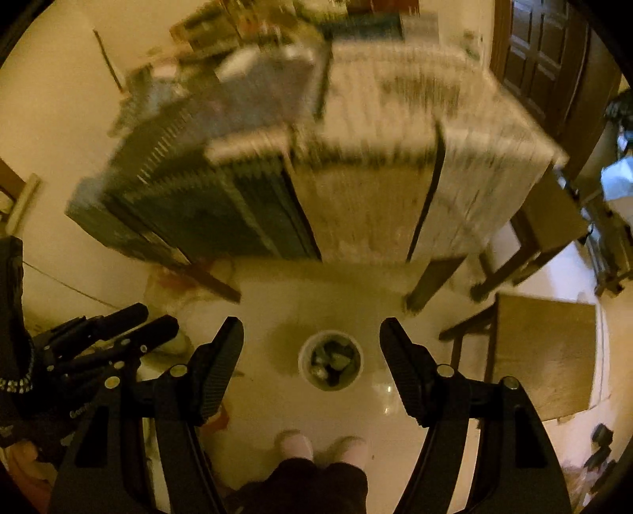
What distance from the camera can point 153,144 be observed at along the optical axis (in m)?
0.266

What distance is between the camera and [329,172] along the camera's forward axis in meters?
0.200

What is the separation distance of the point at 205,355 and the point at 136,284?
1161mm

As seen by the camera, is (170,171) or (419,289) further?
(419,289)

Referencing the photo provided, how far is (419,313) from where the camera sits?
0.785 meters

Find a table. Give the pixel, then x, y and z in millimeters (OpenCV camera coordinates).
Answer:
(376, 190), at (62, -66, 214)

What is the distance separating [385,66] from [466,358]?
2.805ft

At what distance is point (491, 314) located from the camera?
1.238 feet

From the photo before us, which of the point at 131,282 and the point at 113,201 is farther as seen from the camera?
the point at 131,282

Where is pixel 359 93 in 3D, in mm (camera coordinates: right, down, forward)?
(50, -168, 199)

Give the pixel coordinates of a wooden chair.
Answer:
(542, 352)

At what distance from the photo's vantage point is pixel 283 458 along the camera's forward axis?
620mm

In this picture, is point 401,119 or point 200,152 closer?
point 401,119

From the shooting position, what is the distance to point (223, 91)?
0.283 meters

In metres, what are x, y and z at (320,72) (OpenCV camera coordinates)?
(0.015, -0.241, 0.242)

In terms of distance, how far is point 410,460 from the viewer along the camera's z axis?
1.914 ft

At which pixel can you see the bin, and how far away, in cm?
(330, 360), 72.2 cm

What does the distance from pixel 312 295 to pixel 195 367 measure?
2.742ft

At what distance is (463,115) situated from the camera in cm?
16.0

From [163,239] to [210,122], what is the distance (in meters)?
0.220
